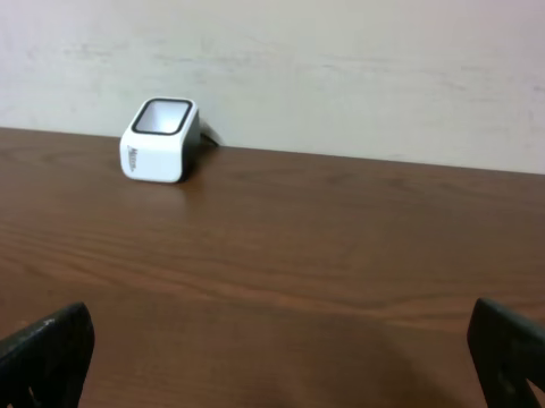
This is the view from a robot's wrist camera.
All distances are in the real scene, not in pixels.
Pixel <14, 162> and pixel <323, 309> are 52 cm apart.
Pixel <336, 125> has a depth from the camera of 56 cm.
The distance from pixel <299, 91> to pixel <336, 125> is 8 cm.
The distance from the camera to pixel <299, 91> comes out to 55 cm.
The camera sees pixel <14, 162> at a depth of 55 cm.
Measured from the camera, the farther of pixel <181, 173> and pixel <335, 246> is pixel <181, 173>.
Comparing how far pixel <69, 203> and pixel <323, 309> are from the camera, the nearer is pixel <323, 309>.
Measured in 3D, the distance from pixel <335, 246> to pixel <69, 203> is 33 cm.
